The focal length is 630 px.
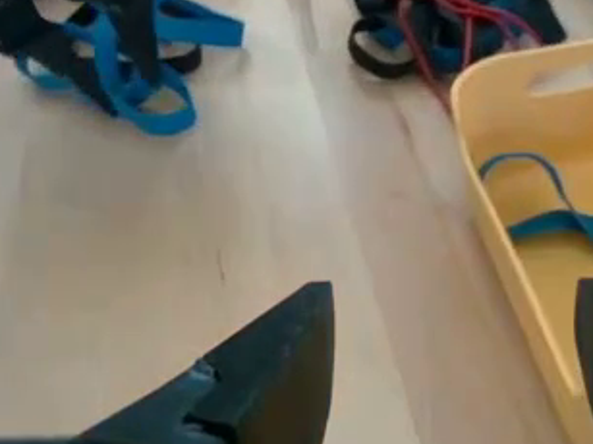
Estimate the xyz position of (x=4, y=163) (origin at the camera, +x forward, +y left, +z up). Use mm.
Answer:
(419, 179, 37)

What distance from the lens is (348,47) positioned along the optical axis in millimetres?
440

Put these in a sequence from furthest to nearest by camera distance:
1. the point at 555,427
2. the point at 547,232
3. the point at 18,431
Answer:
the point at 547,232 > the point at 18,431 > the point at 555,427

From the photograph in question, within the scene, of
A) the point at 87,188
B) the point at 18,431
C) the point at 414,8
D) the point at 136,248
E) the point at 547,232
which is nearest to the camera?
the point at 18,431

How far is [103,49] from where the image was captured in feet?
1.48

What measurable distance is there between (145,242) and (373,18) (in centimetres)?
22.6

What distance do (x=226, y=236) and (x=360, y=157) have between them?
9.4cm

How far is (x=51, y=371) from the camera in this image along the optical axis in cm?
31.3

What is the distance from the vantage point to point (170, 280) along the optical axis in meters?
0.34

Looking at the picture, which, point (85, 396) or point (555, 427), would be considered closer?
point (555, 427)

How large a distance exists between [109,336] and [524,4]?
35.5cm

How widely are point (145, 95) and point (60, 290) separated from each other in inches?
6.00

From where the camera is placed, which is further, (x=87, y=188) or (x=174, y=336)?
(x=87, y=188)

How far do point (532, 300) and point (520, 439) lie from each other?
0.205ft

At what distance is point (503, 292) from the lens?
0.998ft

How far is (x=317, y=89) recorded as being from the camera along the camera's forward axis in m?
0.43

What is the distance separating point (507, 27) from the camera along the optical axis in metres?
0.41

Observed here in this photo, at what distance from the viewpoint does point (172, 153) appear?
406 millimetres

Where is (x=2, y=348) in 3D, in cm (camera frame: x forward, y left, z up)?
(32.5, 13.9, -6.1)

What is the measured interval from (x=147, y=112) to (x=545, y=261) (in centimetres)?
26.5

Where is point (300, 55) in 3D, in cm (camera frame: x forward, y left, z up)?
(46.1, -0.4, 12.2)

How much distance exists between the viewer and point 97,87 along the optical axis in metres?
0.43

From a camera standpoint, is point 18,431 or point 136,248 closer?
point 18,431
